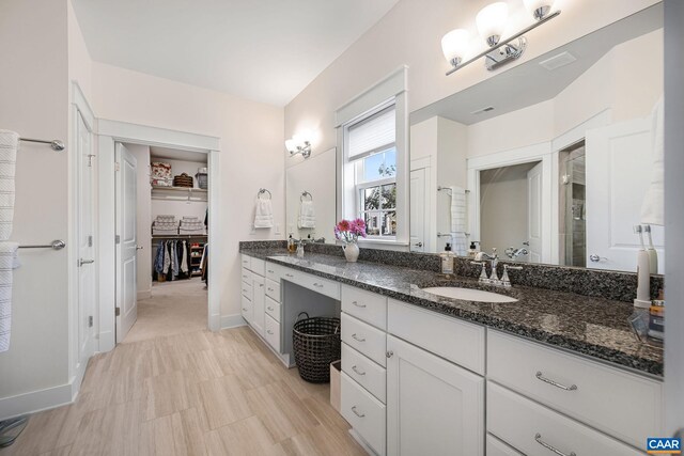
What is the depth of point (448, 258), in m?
1.592
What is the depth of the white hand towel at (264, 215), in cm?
331.8
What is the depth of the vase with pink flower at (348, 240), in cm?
224.6
